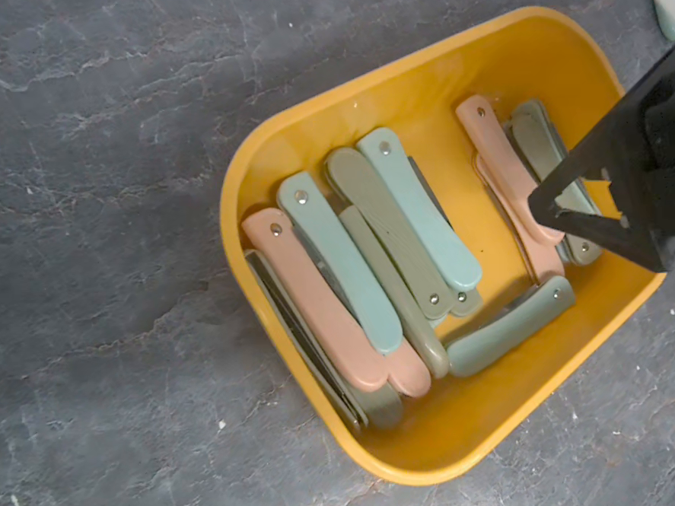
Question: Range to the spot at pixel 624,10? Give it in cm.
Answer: About 40.5 centimeters.

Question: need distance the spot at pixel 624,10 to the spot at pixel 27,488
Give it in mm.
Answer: Somewhere around 487 millimeters.

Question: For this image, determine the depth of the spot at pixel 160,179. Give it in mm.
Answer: Around 273 millimeters.

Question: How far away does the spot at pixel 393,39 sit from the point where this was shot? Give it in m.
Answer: Maybe 0.331 meters.

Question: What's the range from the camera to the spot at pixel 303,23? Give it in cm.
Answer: Close to 31.5 centimeters.

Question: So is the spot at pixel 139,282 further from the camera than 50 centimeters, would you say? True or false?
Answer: false

